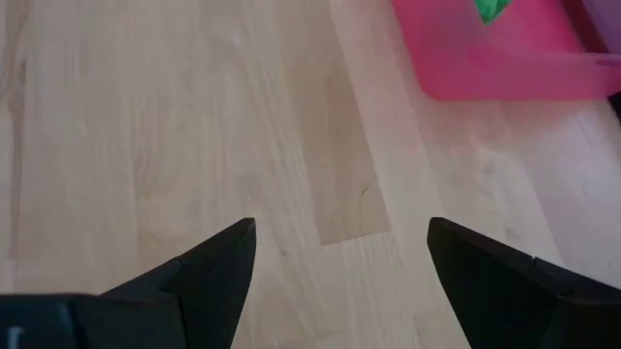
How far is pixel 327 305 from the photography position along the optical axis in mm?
163

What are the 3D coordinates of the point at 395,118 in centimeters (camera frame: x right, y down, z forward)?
(5.9, -4.0, 22.0)

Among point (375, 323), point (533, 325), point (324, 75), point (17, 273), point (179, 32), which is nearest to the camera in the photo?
point (533, 325)

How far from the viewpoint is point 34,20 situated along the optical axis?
0.165 m

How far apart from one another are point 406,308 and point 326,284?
0.049 metres

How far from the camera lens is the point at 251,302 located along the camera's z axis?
0.501 ft

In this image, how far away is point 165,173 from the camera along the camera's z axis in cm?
16.0

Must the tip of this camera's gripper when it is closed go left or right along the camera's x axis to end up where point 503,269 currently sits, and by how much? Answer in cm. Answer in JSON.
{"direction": "right", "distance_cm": 3.3}

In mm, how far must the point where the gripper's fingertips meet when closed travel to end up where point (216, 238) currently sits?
43

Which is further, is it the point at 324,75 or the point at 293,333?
the point at 324,75

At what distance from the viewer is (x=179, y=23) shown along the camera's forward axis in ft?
0.628

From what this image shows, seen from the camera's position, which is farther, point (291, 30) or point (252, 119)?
point (291, 30)

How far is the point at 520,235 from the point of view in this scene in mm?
220

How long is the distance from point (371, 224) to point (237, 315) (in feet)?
0.374

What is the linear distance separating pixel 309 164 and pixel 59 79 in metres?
0.137

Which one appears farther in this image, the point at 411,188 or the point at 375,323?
the point at 411,188

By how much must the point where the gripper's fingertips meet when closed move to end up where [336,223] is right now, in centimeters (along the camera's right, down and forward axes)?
(0.4, 0.8, 7.1)

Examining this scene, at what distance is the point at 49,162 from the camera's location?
5.73 inches

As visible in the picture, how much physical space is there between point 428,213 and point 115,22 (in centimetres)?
21.9

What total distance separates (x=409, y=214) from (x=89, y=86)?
0.637 feet

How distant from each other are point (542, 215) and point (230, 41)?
254 millimetres

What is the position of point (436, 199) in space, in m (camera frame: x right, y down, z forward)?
(0.082, 0.015, 0.208)

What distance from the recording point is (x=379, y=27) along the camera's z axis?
0.806 feet

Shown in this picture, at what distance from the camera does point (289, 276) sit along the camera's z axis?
0.532 feet

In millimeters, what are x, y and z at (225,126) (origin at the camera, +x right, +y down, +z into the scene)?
(-48, -28, 179)

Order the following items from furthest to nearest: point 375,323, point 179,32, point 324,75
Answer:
point 324,75
point 179,32
point 375,323

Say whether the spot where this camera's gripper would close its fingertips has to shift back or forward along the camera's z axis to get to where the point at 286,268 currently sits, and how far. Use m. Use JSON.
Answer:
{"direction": "forward", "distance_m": 0.054}
